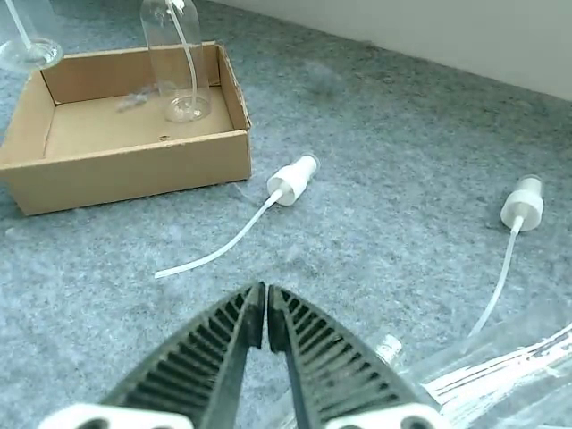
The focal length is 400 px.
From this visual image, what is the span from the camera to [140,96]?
1.204ft

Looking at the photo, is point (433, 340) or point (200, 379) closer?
point (200, 379)

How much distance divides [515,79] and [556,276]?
0.243m

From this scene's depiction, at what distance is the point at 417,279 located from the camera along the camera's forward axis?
236 millimetres

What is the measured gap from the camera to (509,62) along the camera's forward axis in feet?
1.294

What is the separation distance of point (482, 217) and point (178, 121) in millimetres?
250

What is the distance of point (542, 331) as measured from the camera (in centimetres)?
21.5

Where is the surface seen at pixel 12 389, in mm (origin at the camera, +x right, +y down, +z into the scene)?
(-134, 82, 189)

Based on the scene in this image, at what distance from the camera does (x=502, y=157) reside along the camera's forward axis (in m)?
0.319

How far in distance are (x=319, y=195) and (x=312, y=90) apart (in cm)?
14.8

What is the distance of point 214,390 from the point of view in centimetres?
8.3

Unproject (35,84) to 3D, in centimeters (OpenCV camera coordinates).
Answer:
(-20.8, -10.4, 32.1)

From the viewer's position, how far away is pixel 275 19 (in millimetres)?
511

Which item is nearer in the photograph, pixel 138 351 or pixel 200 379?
pixel 200 379

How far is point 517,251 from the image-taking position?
25.3 cm

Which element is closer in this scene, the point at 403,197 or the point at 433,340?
the point at 433,340

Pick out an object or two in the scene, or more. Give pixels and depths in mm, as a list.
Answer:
- box (134,135): 329 mm

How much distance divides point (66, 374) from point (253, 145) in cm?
20.3
